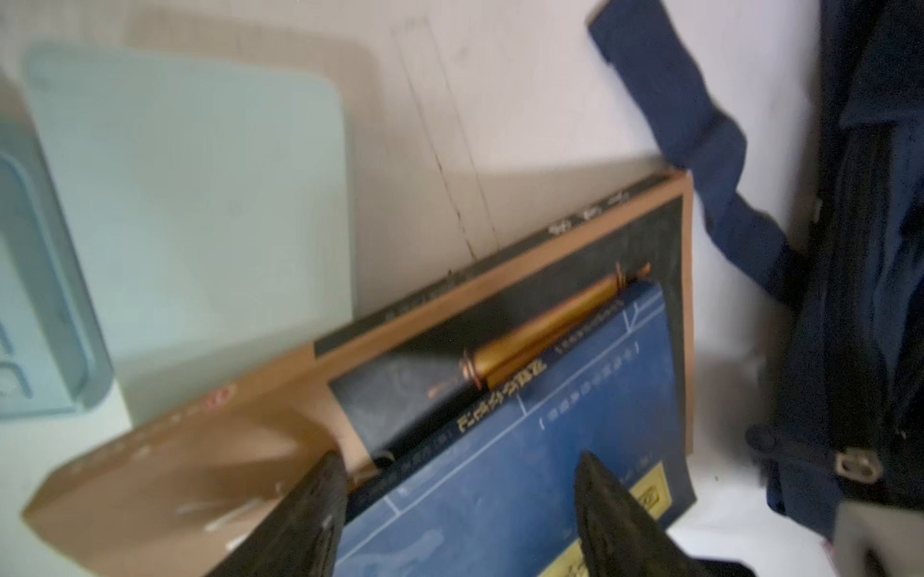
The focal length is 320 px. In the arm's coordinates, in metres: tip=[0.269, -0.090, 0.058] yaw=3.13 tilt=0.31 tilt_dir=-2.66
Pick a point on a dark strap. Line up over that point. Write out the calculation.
Dark strap: at (700, 139)
Where the gripper would land: (455, 463)
Gap right in the picture: about 0.107 m
Gap up in the picture: about 0.089 m
Picture right, in the arm's axes = (cos(yaw), sin(yaw)) = (cos(3.13), sin(3.13)) = (-1.000, 0.012)
Picture up, in the arm's axes = (-sin(yaw), cos(yaw)) = (-0.012, -1.000)
Move = gap right * picture right + gap up * picture up = 0.107 * (-1.000, 0.012) + 0.089 * (-0.012, -1.000) = (-0.108, -0.088) m
Target = tip + move = (0.269, -0.090) + (-0.108, -0.088) = (0.161, -0.178) m
Length of the move = sqrt((-0.108)^2 + (-0.088)^2) = 0.139 m
Lined up before moving (within 0.02 m)? 0.139 >= 0.02, so no
